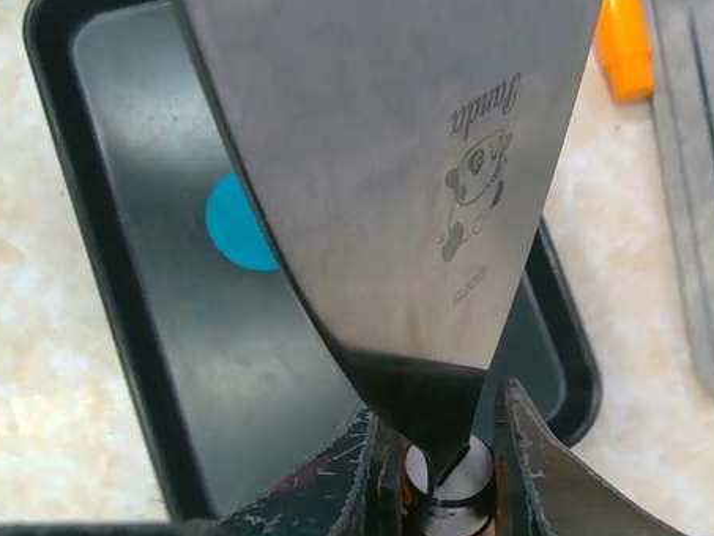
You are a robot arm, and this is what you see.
The point at [43, 505] lies at roughly 0.38 m from the camera.
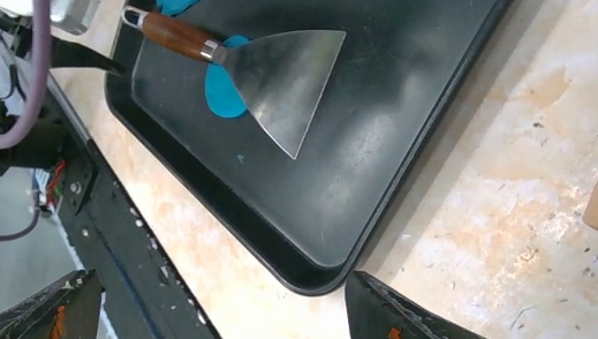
The point at [149, 257] lies at roughly 0.47 m from the camera.
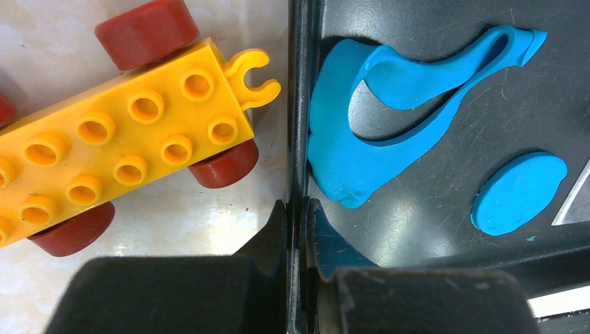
The point at [399, 253] lies at roughly 0.20 m from the camera.
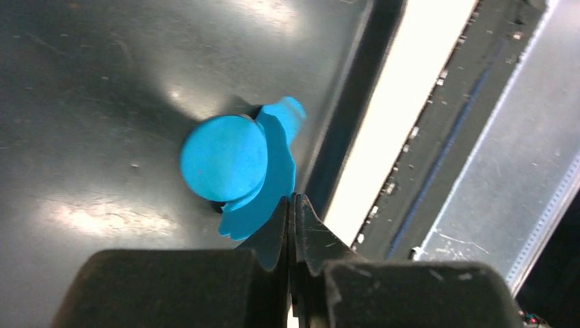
The point at [247, 155] lies at roughly 0.22 m from the camera.
